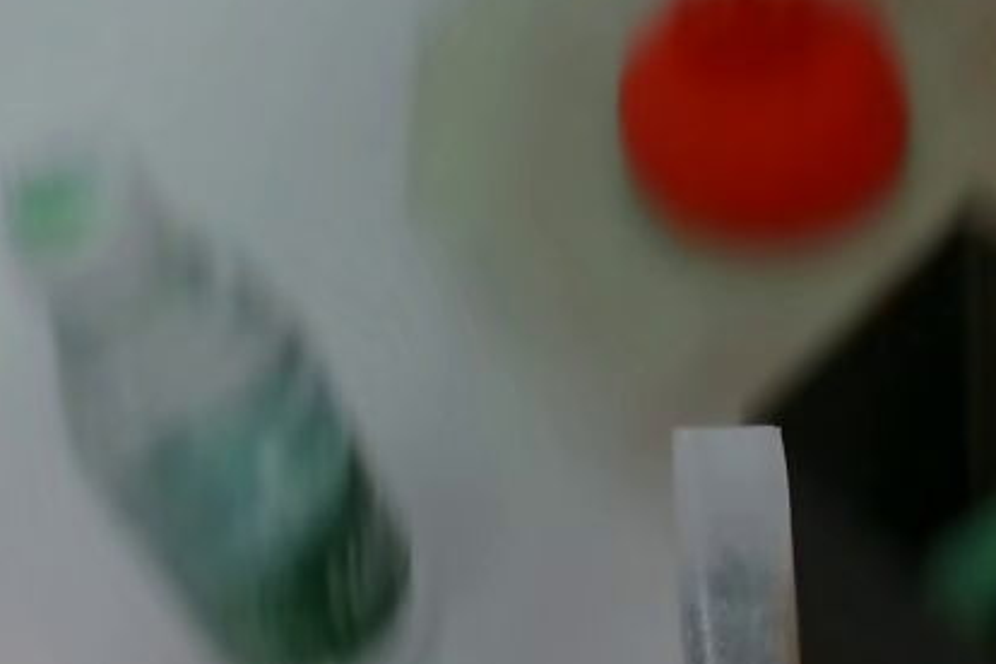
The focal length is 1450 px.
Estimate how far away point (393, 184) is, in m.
0.553
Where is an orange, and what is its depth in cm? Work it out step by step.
Location: (768, 97)
Endpoints: (617, 96), (903, 96)
Size in pixels = 903 − 617 = 286 px
Real size ≈ 8.7 cm
Depth = focal length × real size / size in pixels = 1450 × 8.7 / 286 = 44.1 cm
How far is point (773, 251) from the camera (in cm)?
45.0
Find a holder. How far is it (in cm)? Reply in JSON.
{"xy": [958, 448], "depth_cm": 35.2}
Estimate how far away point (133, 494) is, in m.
0.333
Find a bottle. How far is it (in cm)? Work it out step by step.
Location: (227, 448)
Endpoints: (89, 476), (310, 344)
Size in pixels = √((310 − 89)² + (476 − 344)²) = 257 px
Real size ≈ 6.0 cm
Depth = focal length × real size / size in pixels = 1450 × 6.0 / 257 = 33.9 cm
